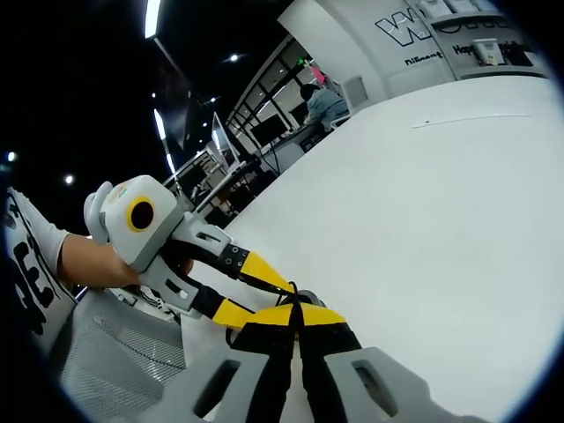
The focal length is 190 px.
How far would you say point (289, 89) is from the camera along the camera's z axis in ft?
10.999

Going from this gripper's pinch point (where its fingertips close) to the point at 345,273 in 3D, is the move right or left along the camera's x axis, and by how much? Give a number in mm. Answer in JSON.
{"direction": "right", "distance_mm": 45}

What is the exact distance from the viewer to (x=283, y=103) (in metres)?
3.706

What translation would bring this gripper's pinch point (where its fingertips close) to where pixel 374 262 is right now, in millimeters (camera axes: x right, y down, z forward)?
(68, -23, 20)

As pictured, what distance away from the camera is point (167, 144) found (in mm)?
3240

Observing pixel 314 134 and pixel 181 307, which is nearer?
pixel 181 307

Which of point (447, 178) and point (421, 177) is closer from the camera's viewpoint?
point (447, 178)

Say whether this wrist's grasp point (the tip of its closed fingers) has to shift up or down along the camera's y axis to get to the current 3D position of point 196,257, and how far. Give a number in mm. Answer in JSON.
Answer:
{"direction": "up", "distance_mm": 22}

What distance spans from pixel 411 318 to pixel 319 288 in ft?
0.296

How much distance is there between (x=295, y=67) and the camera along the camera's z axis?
2854 millimetres

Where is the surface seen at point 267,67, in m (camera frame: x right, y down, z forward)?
(-0.510, -3.258, 3.082)

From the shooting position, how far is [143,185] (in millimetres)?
115

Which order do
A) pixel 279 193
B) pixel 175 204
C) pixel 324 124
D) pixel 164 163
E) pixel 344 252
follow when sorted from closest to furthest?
1. pixel 175 204
2. pixel 344 252
3. pixel 279 193
4. pixel 324 124
5. pixel 164 163

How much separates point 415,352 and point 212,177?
438.7 centimetres

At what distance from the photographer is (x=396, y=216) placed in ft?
0.555

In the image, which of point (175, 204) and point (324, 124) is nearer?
point (175, 204)

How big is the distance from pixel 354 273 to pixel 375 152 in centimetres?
27.1

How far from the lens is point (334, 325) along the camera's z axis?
77mm

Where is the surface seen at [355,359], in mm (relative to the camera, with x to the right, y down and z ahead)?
(23, 51, 49)

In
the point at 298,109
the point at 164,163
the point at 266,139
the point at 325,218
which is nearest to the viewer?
the point at 325,218

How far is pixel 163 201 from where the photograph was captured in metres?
0.136

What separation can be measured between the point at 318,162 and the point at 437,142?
0.333 metres

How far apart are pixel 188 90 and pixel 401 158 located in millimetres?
622

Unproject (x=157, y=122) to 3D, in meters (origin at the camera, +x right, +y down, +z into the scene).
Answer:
(-2.218, -1.578, 2.211)

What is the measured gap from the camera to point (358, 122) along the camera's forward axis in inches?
25.73

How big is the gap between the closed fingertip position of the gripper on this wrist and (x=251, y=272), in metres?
0.043

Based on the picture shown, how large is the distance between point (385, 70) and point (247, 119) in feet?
13.204
